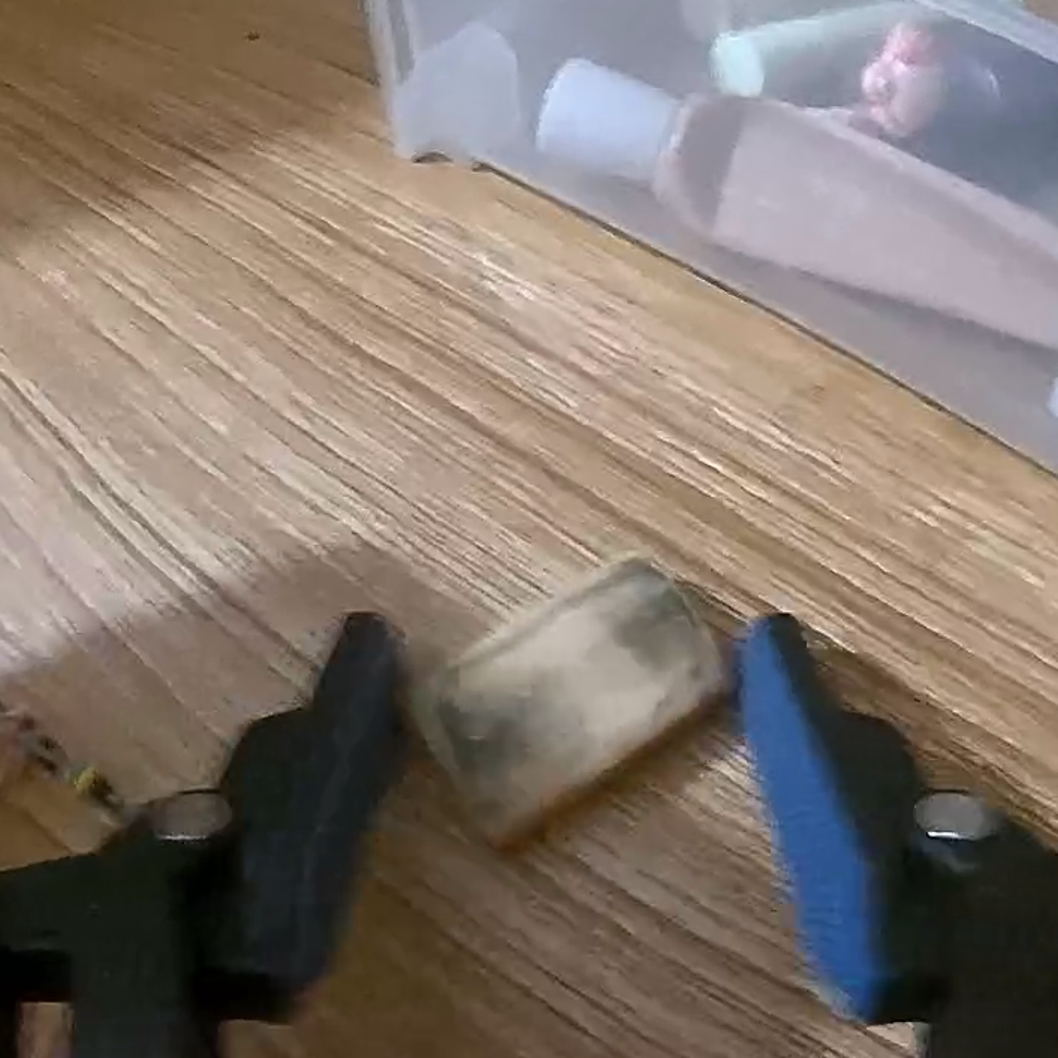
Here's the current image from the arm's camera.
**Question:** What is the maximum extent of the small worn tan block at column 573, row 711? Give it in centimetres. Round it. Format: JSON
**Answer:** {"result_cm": 4}

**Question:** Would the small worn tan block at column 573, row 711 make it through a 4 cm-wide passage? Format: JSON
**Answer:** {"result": true}

